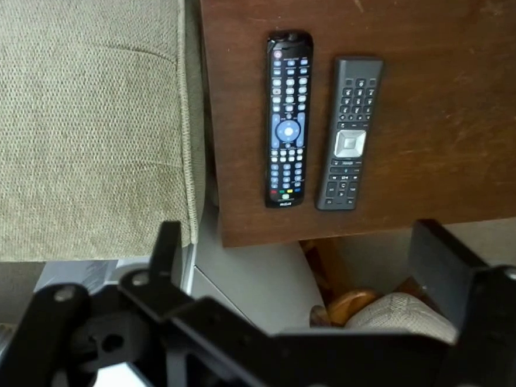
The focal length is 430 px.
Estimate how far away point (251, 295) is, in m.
0.614
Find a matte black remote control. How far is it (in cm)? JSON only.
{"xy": [356, 69], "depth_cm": 45.7}
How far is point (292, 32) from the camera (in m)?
0.457
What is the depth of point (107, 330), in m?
0.111
